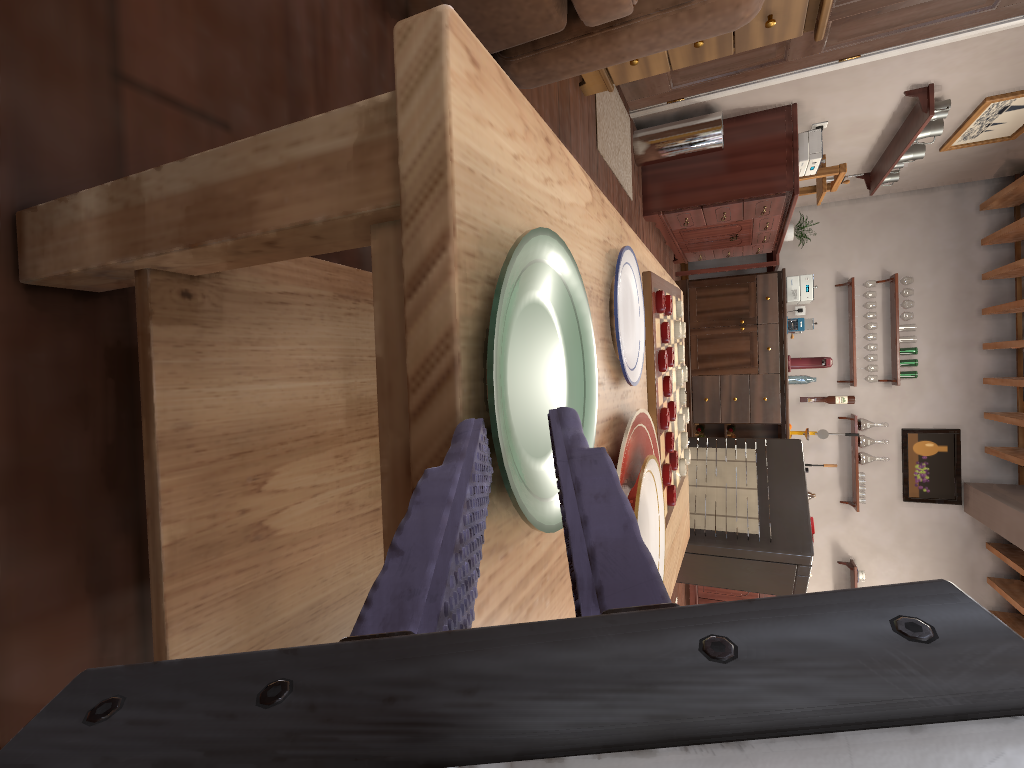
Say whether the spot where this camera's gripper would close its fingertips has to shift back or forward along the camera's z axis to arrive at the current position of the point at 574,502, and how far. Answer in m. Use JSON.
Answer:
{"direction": "back", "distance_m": 0.079}

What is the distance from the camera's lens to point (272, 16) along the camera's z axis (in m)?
0.66

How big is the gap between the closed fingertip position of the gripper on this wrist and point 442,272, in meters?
0.09

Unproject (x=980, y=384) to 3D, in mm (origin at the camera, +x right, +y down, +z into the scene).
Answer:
(3888, 4, 4226)

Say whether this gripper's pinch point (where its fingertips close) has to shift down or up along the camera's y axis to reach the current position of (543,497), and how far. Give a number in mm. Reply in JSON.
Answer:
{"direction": "down", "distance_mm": 39}

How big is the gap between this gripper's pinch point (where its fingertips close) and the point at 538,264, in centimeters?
11.7

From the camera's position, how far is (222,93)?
596 mm

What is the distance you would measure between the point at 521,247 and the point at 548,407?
0.340ft

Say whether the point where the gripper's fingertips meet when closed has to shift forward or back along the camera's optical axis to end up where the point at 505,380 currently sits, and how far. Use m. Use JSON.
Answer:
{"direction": "forward", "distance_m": 0.047}

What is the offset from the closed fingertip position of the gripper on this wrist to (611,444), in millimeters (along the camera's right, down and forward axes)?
(92, 35, 281)

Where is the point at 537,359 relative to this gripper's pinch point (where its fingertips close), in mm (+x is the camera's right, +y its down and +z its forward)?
(12, -37, 88)

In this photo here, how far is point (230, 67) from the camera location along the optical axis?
60.6cm

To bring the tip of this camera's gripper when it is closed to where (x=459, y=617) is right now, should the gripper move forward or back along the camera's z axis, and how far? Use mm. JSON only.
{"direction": "back", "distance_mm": 97}

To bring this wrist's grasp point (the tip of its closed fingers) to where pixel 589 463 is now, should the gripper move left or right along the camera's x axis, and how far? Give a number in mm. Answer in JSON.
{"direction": "right", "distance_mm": 19}

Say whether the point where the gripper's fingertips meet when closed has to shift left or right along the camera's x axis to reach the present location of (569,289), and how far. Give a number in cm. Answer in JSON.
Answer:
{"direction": "right", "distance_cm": 3.4}

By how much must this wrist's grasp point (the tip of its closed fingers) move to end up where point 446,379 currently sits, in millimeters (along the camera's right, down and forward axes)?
(-33, -25, 25)

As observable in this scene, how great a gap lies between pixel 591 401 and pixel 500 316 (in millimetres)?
156

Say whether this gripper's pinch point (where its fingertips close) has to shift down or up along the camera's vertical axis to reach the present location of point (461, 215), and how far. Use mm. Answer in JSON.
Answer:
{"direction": "up", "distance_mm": 101}

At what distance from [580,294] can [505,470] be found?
0.16m

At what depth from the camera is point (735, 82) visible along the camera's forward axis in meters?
2.62
